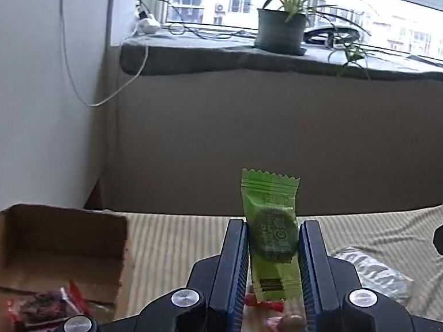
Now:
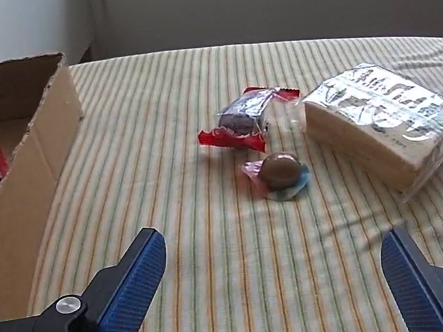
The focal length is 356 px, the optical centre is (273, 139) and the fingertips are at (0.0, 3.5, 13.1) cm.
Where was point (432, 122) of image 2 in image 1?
[396, 294]
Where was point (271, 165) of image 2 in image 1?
[287, 322]
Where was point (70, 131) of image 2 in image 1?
[130, 279]
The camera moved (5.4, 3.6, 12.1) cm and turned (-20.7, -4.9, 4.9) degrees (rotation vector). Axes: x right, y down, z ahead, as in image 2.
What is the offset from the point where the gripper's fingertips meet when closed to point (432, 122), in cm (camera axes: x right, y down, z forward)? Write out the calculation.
Match in image 1: (396, 294)
Lens distortion: too large to triangulate
Depth ≈ 23.1 cm
Right of the camera ≈ 11.1 cm
Down from the camera ≈ -1.2 cm
From the fingertips = (right, down, depth) − fingertips = (11.1, -1.2, 23.1) − (0.0, 3.5, 13.1) = (11.1, -4.7, 10.0) cm
Between the fingers? no
